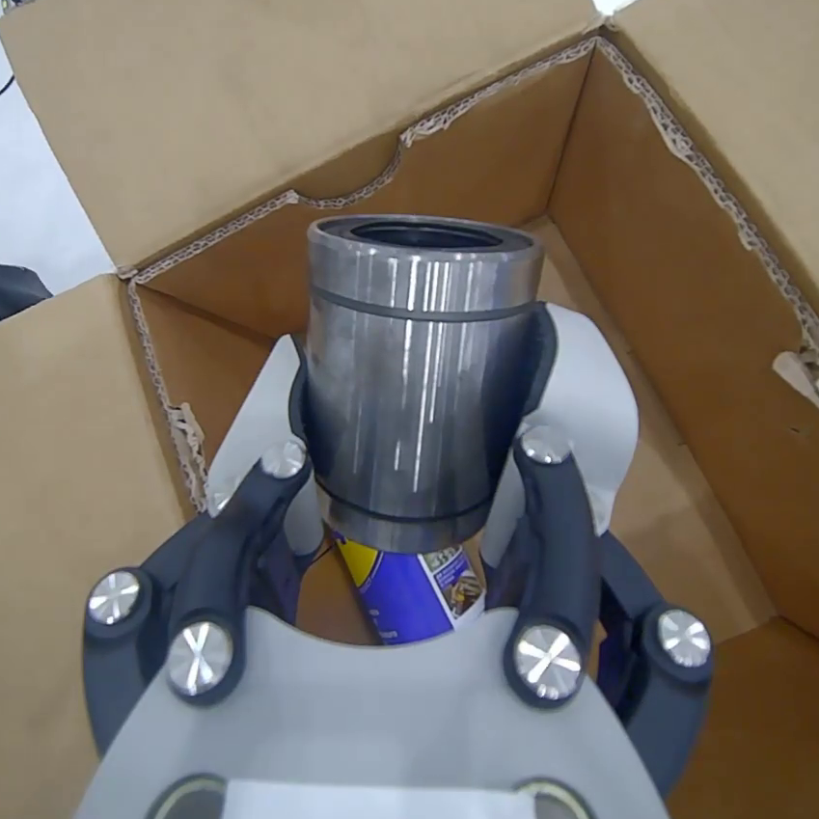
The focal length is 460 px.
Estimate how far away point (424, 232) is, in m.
0.11
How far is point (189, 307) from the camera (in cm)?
23.4
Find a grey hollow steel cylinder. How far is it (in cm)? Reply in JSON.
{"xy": [416, 353], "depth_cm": 8.4}
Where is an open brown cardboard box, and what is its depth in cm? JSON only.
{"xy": [256, 14], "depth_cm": 19.5}
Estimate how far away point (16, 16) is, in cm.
19.6
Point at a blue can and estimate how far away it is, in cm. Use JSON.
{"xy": [399, 583], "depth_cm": 23.6}
